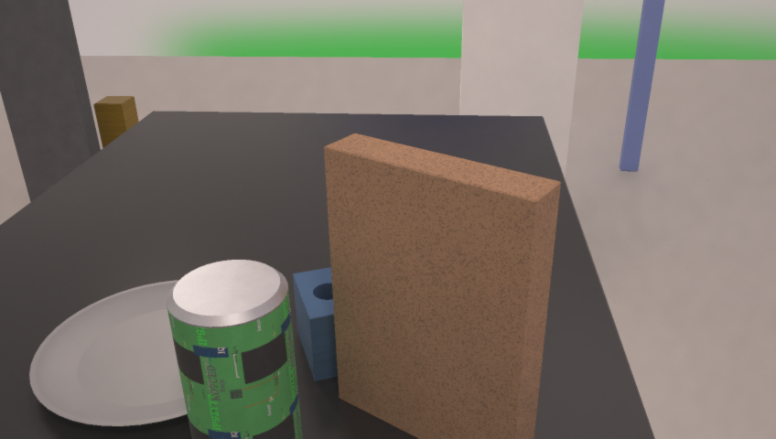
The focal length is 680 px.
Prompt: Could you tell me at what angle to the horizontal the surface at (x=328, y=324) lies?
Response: 90 deg

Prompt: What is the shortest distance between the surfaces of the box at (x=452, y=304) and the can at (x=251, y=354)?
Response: 3.8 cm

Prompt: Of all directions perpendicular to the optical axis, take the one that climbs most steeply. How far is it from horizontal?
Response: 64 deg

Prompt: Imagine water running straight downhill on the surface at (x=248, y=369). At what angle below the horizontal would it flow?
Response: 90 deg

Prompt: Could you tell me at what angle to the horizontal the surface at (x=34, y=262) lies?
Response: 0 deg

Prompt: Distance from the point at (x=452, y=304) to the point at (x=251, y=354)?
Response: 11.2 cm

